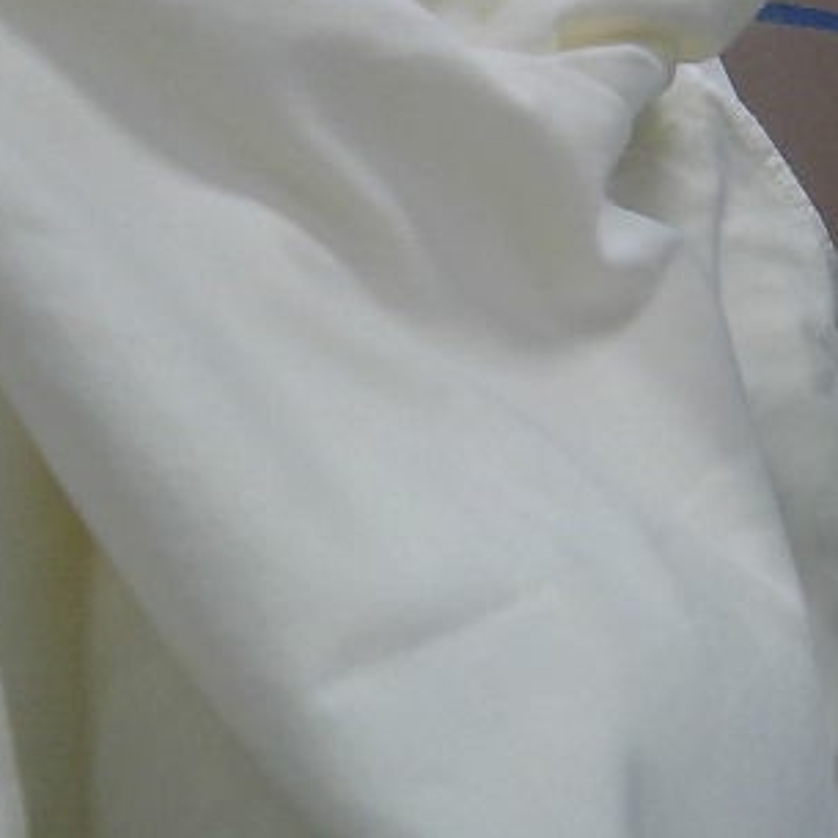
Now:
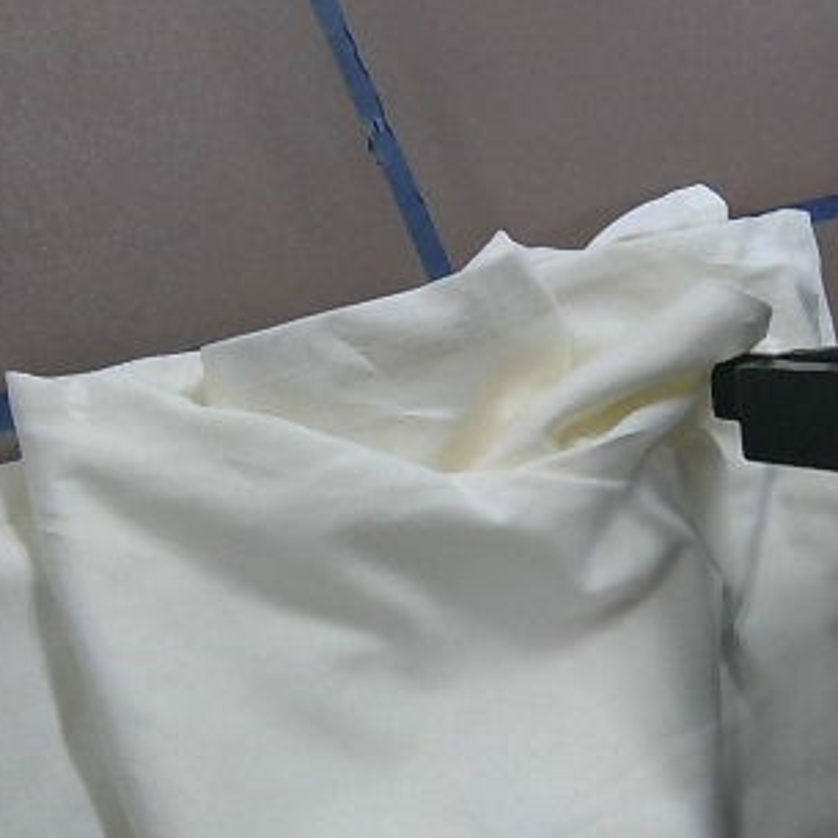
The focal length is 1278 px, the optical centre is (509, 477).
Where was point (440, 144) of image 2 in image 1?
out of view
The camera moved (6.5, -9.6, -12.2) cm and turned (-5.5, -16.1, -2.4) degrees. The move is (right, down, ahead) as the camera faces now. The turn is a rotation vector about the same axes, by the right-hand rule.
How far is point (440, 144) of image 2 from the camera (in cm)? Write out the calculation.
Same point in image 1: out of view, so can't triangulate
Estimated depth ≈ 41.7 cm
